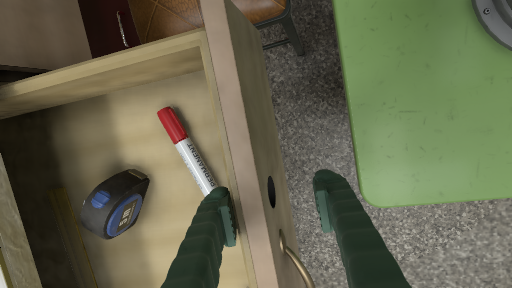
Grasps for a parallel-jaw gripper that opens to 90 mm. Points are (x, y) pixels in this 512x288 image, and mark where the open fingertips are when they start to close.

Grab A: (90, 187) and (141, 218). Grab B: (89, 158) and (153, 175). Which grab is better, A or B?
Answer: A

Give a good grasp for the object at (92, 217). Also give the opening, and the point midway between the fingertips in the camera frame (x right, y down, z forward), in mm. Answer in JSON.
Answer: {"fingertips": [[88, 187], [144, 225]], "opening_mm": 83, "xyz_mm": [-164, 72, 308]}

